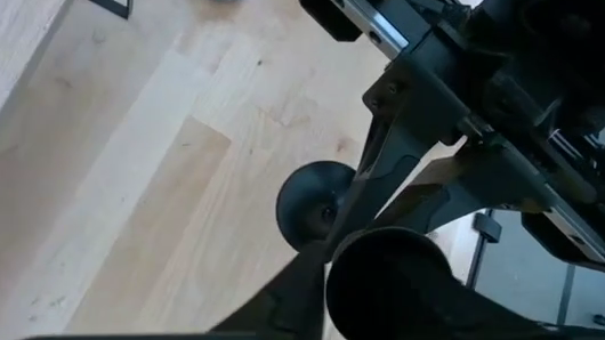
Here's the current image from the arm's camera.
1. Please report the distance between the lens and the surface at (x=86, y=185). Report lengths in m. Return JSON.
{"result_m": 0.316}
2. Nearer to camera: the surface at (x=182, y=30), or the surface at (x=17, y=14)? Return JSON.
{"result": "surface at (x=17, y=14)"}
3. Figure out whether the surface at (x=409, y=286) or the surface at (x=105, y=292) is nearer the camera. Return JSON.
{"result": "surface at (x=409, y=286)"}
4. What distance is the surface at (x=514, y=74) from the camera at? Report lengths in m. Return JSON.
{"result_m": 0.128}
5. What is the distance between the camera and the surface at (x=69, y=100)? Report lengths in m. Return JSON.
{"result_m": 0.320}
